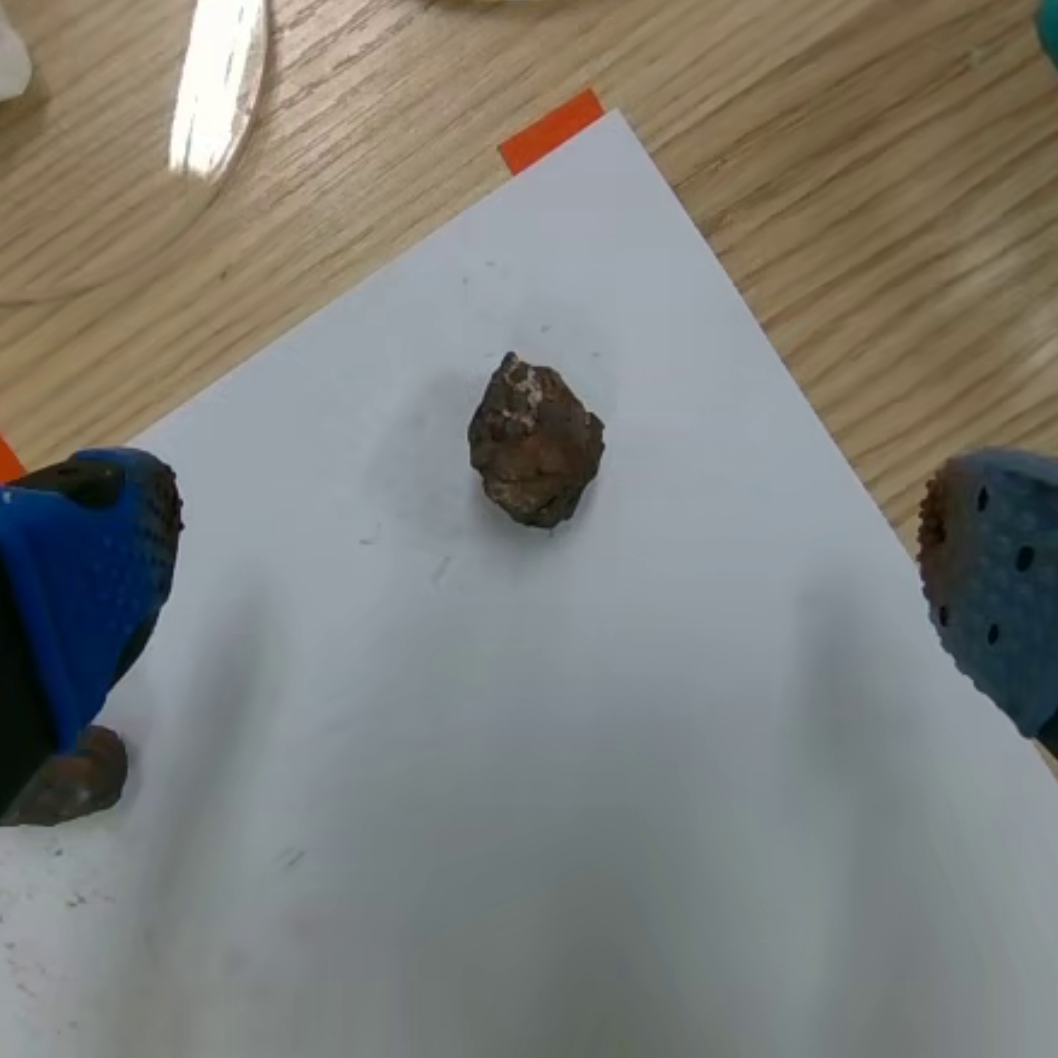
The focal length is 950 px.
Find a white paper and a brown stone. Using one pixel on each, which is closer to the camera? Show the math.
White paper: at (488, 815), depth ≈ 16.6 cm
Brown stone: at (533, 439), depth ≈ 14.3 cm
Comparison: 14.3 < 16.6
Closer to the camera: brown stone
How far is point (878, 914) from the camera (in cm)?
17.2
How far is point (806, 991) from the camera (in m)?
0.171
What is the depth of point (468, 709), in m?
0.165
